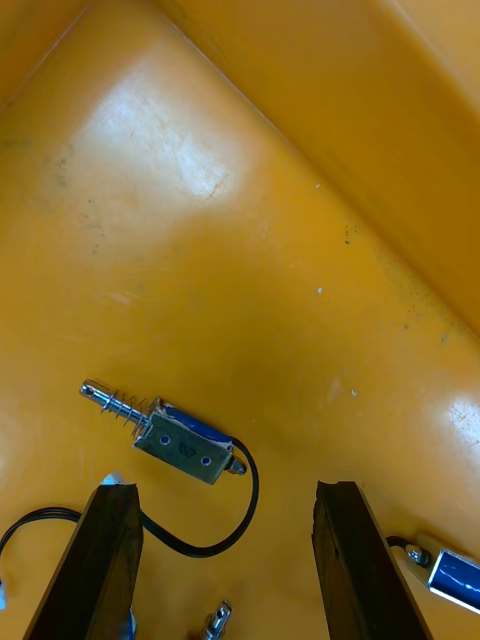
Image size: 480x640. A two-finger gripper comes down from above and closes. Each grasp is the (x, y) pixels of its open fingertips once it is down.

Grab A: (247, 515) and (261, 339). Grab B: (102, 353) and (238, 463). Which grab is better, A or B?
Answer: B

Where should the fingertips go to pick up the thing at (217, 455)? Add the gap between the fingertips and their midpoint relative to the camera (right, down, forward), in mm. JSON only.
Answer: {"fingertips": [[130, 462], [180, 373]], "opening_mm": 37, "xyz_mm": [-26, 38, 136]}

